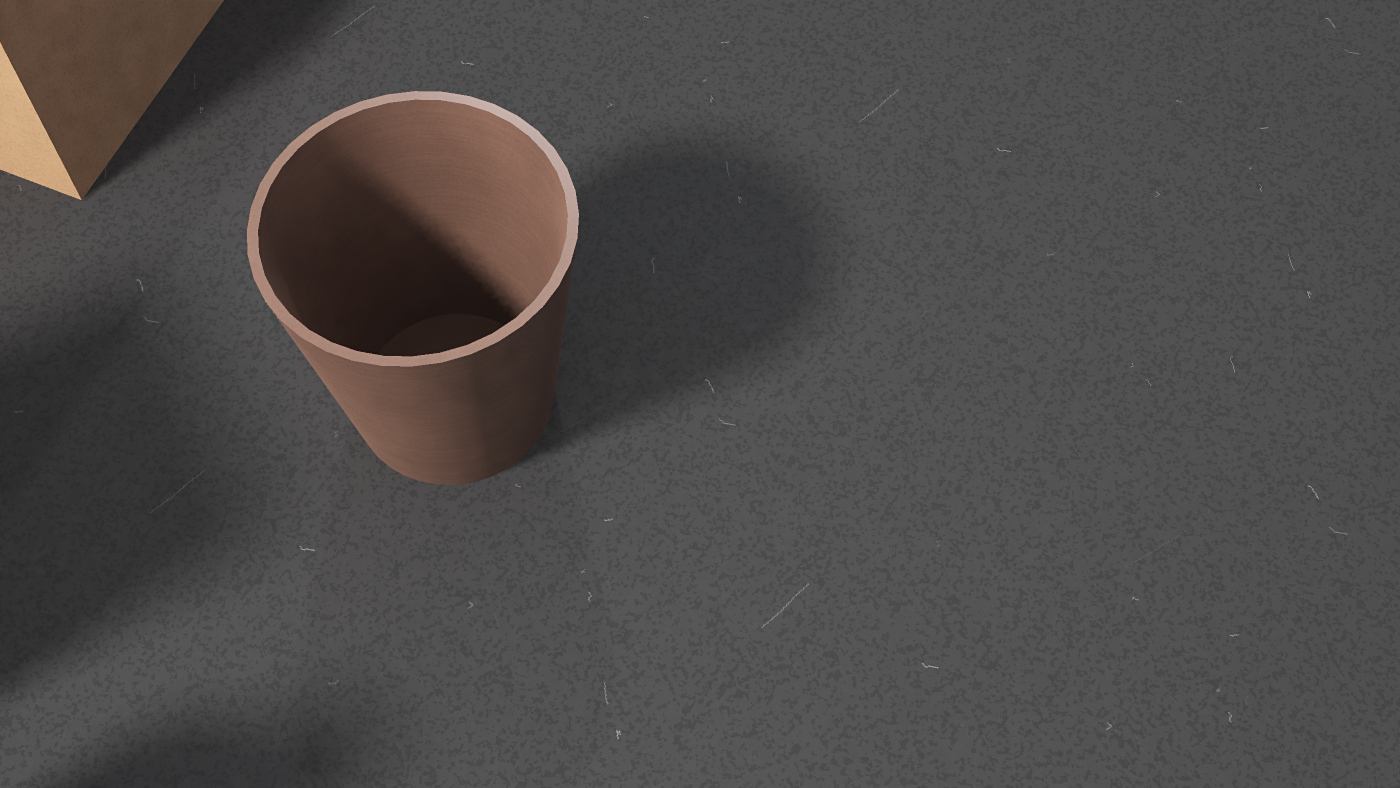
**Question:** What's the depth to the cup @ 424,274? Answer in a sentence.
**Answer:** The cup @ 424,274 has a depth from the camera of 564 mm.

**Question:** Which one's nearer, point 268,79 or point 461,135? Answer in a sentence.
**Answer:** From the camera's viewpoint, the closer of point 268,79 and point 461,135 is point 461,135.

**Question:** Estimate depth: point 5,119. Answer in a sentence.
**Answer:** Seen from the camera, point 5,119 lies at a depth of 578 mm.

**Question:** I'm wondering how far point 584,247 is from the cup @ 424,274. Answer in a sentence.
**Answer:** The segment joining the cup @ 424,274 and point 584,247 has a length of 61 mm.

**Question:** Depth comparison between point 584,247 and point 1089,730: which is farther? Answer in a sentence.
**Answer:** Given point 584,247 and point 1089,730, the farther one from the lens is point 584,247.

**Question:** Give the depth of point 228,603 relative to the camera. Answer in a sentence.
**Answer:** In camera coordinates, point 228,603 has a depth of 537 mm.

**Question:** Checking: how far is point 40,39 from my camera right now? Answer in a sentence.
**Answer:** Point 40,39 lies at roughly 553 mm from the camera.

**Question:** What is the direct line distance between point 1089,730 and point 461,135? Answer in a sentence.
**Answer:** The Euclidean distance from point 1089,730 to point 461,135 measures 250 mm.

